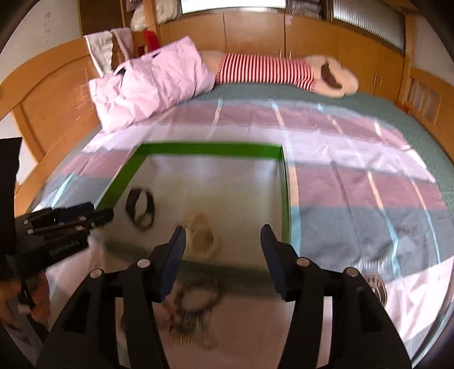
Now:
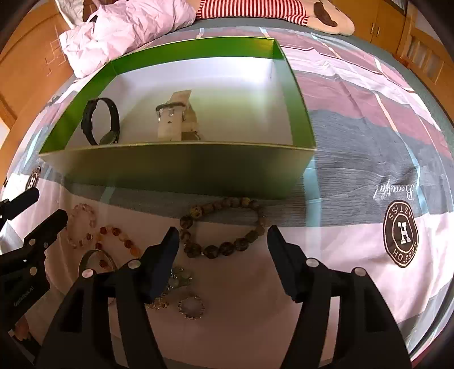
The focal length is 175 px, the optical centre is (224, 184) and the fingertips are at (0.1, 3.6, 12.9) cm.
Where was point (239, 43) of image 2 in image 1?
[249, 149]
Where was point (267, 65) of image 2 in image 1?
[273, 164]
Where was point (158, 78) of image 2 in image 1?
[181, 165]
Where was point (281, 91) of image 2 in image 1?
[280, 194]
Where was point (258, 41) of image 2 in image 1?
[265, 148]
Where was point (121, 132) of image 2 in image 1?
[155, 217]
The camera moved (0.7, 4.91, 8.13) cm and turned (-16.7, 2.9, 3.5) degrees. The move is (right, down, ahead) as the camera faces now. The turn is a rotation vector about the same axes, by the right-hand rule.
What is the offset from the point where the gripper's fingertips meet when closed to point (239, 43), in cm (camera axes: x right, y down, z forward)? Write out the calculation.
Same point in image 1: (249, 149)
Lens distortion: too large to triangulate
Estimated depth ≈ 18.1 cm
Right of the camera ≈ 2.1 cm
Down from the camera ≈ -19.3 cm
From the fingertips = (right, down, depth) - fingertips = (2.1, -19.3, 18.1) - (0.1, 3.6, 12.9) = (2.0, -22.9, 5.2) cm
Between the fingers? no
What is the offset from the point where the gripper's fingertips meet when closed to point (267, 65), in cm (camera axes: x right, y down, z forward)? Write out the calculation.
Same point in image 1: (273, 164)
Lens distortion: too large to triangulate
Estimated depth ≈ 20.7 cm
Right of the camera ≈ 6.3 cm
Down from the camera ≈ -17.6 cm
From the fingertips = (right, down, depth) - fingertips = (6.3, -17.6, 20.7) - (0.1, 3.6, 12.9) = (6.2, -21.2, 7.8) cm
Between the fingers? no
